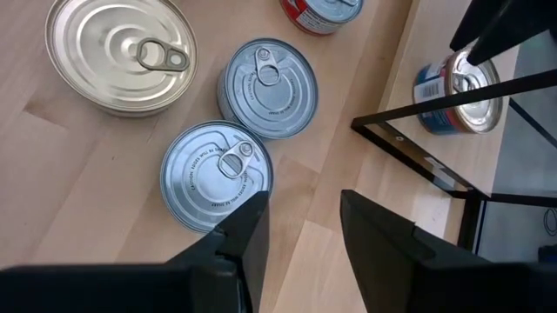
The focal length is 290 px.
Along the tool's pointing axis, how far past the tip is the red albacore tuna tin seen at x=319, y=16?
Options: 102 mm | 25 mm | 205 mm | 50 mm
205 mm
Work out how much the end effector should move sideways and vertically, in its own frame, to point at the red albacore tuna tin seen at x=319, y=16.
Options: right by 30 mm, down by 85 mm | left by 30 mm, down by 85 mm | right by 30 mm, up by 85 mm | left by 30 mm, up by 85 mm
right by 30 mm, up by 85 mm
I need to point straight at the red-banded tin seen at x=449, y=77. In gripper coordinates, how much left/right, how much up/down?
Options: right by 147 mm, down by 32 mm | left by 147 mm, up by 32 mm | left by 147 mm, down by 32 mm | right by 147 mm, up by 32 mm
right by 147 mm, up by 32 mm
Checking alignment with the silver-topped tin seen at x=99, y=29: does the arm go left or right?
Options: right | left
left
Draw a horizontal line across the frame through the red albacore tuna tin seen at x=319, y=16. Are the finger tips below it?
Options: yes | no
yes
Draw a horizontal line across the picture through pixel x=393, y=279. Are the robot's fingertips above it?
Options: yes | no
yes
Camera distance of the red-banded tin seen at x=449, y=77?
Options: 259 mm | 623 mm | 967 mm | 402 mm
259 mm
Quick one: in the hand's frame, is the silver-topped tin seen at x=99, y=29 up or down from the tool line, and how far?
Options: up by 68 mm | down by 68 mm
up by 68 mm
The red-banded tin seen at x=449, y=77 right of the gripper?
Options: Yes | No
Yes
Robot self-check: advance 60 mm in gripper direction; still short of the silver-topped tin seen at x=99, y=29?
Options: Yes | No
Yes
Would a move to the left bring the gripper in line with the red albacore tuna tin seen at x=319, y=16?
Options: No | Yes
No
